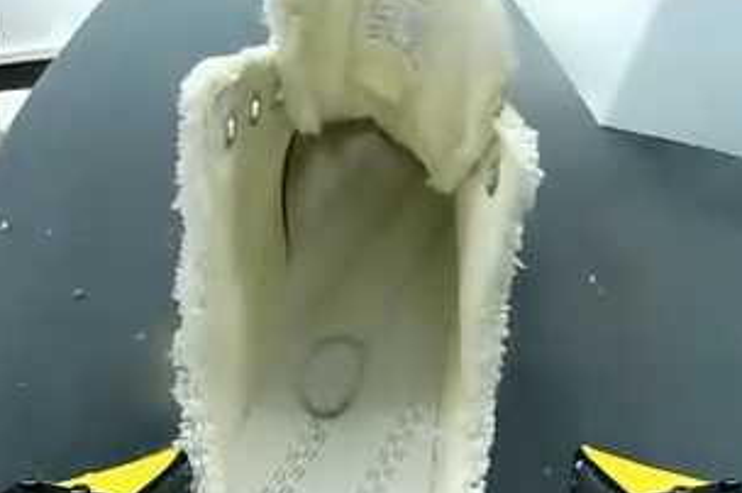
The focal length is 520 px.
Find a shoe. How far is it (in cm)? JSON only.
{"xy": [401, 255], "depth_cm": 20.2}
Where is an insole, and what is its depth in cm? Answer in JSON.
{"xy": [330, 455], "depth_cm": 15.4}
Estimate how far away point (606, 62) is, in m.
0.316
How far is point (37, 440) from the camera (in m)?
0.144
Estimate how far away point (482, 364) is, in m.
0.118
